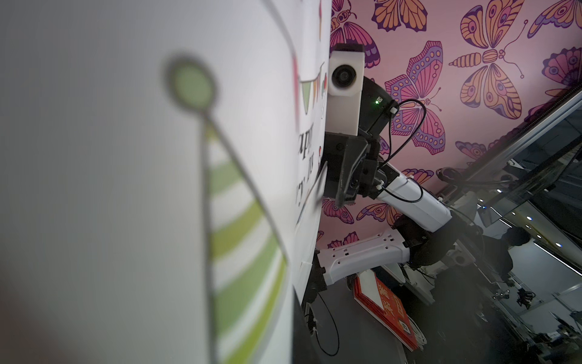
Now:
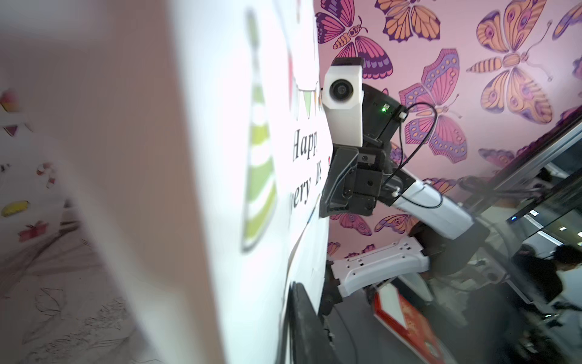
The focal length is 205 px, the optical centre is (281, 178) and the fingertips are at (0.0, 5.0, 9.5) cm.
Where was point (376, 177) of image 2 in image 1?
[371, 166]
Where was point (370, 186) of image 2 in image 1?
[365, 174]
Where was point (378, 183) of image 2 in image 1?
[372, 171]
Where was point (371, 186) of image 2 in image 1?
[366, 174]
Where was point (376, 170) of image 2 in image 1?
[371, 159]
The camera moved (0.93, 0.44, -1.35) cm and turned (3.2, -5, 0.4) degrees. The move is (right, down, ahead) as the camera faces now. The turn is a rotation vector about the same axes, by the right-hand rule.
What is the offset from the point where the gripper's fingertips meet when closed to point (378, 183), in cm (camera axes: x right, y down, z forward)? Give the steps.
Match in image 1: (372, 171)
Lens distortion: small
Corrected for the turn = (372, 171) rotated by (-3.2, 5, -0.4) degrees = (394, 182)
Shift in x = 394 - 378 = 16 px
Pixels from centre = 394 - 281 = 113 px
Depth = (focal length * move right - pixels from centre * move ahead) / shift = (205 * 0.93 - 113 * (-1.35)) / 16 = (190.65 - (-152.55)) / 16 = 343.2 / 16 = 21.4 cm
Right of the camera = (x - centre x) * depth / focal length = (378 - 281) * 21.4 / 205 = 10.1 cm
Down from the camera = (y - centre y) * depth / focal length = (183 - 178) * 21.4 / 205 = 0.5 cm
Offset = (right, down, depth) - fingertips = (10.1, 0.5, 21.4) - (0.0, 5.0, 9.5) = (10.1, -4.5, 11.9) cm
Would the fingertips close on that exact spot? no
